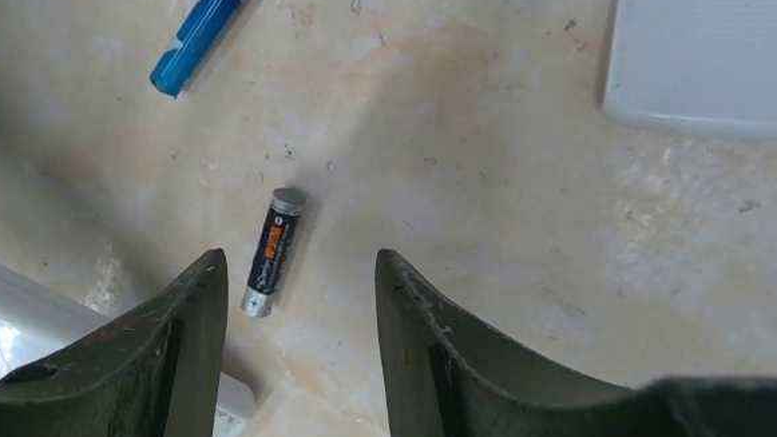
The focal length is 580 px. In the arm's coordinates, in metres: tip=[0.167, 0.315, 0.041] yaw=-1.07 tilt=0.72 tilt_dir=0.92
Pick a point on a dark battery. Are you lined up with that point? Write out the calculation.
Dark battery: pixel (286, 203)
Going straight down, the gripper lands at: (334, 231)
Offset right in the picture ≈ -0.011 m
Offset up in the picture ≈ 0.011 m
Picture right, in the arm's axes = (cos(yaw), sin(yaw)) = (cos(-1.07), sin(-1.07)) = (0.480, -0.877)
Picture up, in the arm's axes = (-sin(yaw), cos(yaw)) = (0.877, 0.480)
Move = offset right * picture right + offset up * picture up = -0.011 * (0.480, -0.877) + 0.011 * (0.877, 0.480) = (0.004, 0.015) m
Target = tip + move = (0.167, 0.315) + (0.004, 0.015) = (0.171, 0.330) m
Length of the move = sqrt(0.004^2 + 0.015^2) = 0.016 m
Lined up (within 0.02 m)? 0.016 < 0.02, so yes
